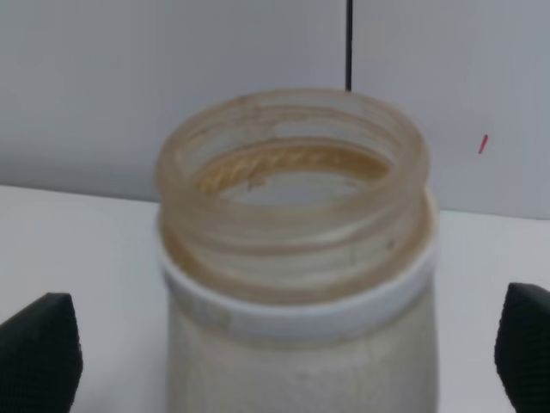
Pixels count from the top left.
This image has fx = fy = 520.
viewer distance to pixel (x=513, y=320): 0.116 meters.
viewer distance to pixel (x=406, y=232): 0.300 meters.
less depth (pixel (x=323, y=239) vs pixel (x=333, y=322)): Pixel (x=333, y=322).
